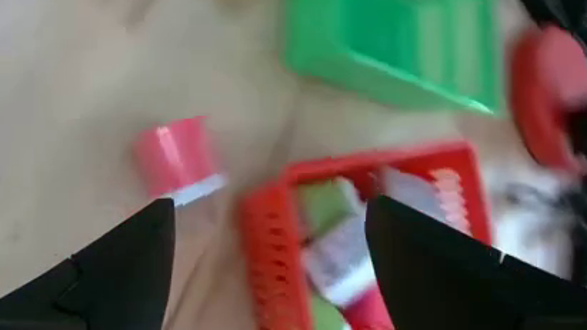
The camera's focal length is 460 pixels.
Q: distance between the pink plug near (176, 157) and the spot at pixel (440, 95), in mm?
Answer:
~166mm.
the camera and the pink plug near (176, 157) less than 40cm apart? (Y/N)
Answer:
Y.
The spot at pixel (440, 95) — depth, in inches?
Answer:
~11.1in.
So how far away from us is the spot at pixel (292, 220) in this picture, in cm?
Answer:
~20.4cm.
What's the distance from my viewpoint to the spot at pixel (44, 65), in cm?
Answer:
~18.8cm.
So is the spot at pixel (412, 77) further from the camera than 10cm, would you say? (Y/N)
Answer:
Y.
